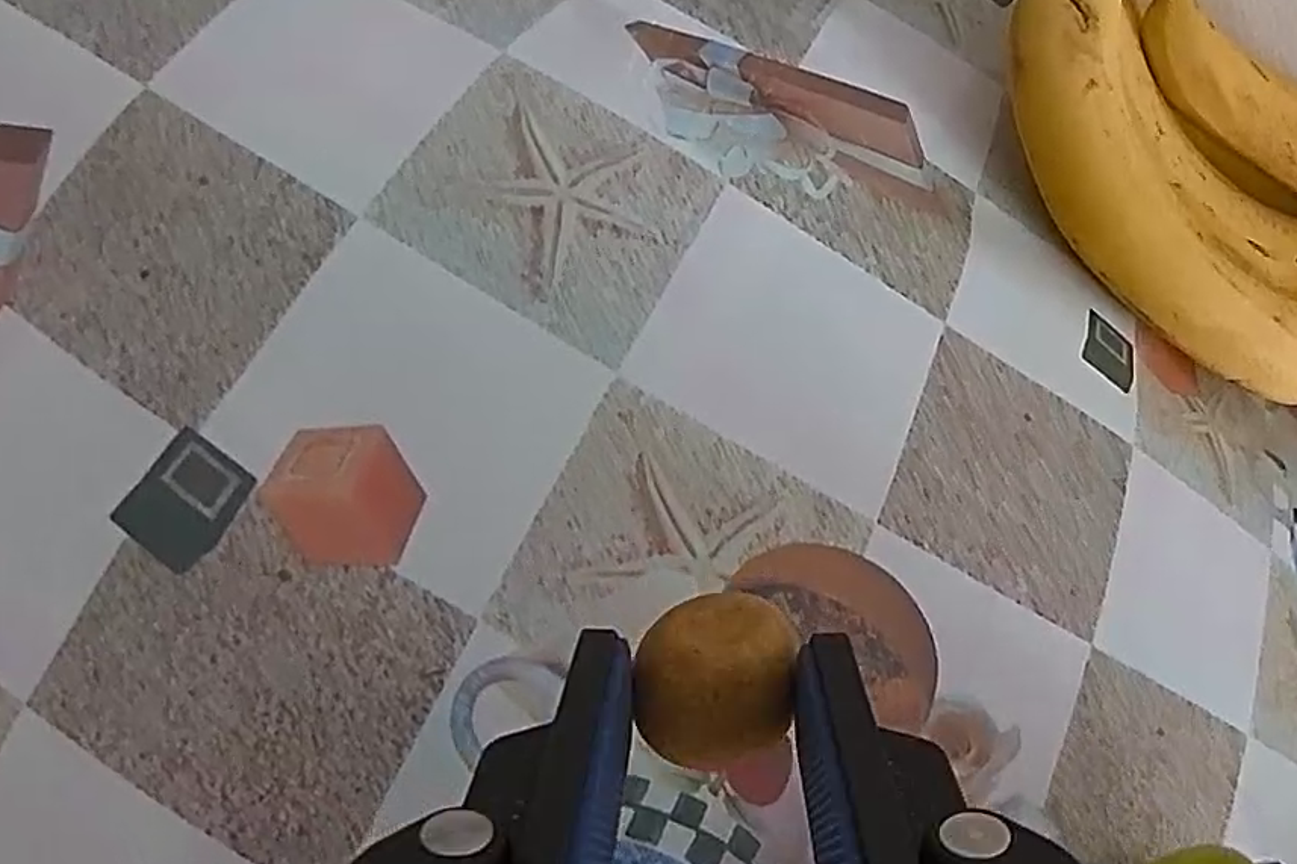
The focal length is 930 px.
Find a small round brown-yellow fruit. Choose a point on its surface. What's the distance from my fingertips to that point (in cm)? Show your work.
Where the fingertips would meet: at (700, 654), depth: about 13.1 cm
Small round brown-yellow fruit: at (718, 687), depth: about 12.1 cm
Forward = object depth - fingertip depth = 12.1 - 13.1 = -1.0 cm
Right of the fingertips: about 0.2 cm
Down from the fingertips: about 0.2 cm
Straight-line distance = sqrt(forward^2 + right^2 + down^2) = sqrt((-1.0)^2 + 0.2^2 + 0.2^2) = 1.0 cm
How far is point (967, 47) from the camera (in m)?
0.310
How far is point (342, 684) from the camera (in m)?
0.154
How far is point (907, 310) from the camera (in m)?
0.235
